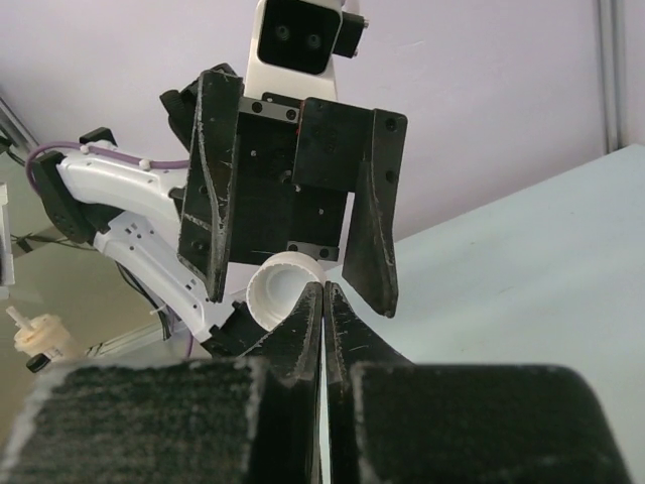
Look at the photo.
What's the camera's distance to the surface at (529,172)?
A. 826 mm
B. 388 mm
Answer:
A. 826 mm
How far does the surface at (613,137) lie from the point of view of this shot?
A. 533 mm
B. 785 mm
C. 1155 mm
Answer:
B. 785 mm
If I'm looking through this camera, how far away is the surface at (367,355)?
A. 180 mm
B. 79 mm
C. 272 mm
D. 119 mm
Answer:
B. 79 mm
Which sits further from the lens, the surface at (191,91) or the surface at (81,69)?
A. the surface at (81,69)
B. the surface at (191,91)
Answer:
A. the surface at (81,69)
